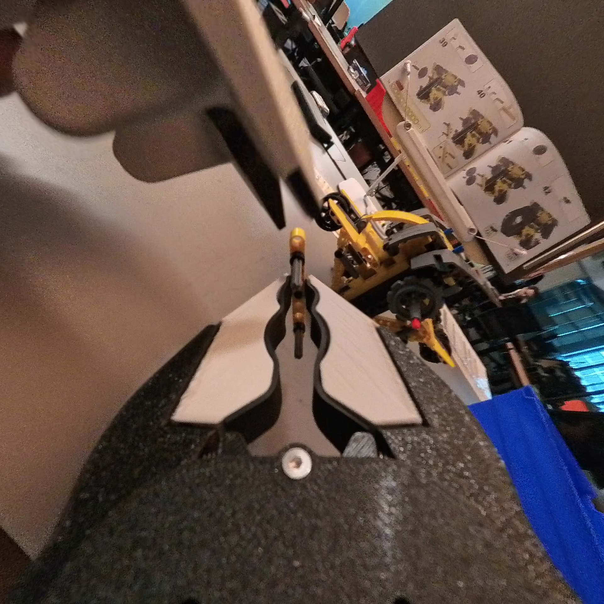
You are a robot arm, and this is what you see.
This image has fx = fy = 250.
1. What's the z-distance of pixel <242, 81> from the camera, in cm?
6.1 cm.
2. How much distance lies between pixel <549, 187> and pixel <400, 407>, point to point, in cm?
48.8 cm.
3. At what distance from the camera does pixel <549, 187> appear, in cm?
36.7 cm.
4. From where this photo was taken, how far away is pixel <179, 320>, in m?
0.146 m.
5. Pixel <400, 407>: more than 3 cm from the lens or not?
Yes.
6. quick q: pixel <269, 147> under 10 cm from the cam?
Yes.
